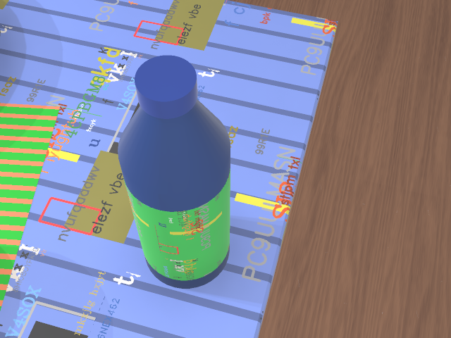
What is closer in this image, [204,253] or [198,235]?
[198,235]

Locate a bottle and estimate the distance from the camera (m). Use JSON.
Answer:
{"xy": [177, 175], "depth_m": 0.314}

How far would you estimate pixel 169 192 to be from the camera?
31.9 cm

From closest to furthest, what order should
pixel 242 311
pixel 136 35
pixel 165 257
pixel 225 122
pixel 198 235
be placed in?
pixel 198 235, pixel 165 257, pixel 242 311, pixel 225 122, pixel 136 35

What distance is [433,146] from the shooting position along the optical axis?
1556 mm

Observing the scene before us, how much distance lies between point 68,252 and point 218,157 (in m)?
0.179

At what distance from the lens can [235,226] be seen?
456 millimetres

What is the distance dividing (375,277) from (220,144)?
43.97 inches

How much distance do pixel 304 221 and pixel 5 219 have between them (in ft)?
3.422

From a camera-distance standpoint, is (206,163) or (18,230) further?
(18,230)

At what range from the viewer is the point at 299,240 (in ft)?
4.619

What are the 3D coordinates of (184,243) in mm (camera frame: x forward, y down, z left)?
(368, 46, 25)

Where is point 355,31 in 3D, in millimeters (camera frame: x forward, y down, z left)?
(1790, -411, -388)

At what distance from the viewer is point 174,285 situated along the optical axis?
16.77 inches

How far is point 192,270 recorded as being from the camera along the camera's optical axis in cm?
40.3

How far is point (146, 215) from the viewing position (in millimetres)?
349

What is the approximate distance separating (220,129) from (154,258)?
0.117m

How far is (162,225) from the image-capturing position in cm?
35.1
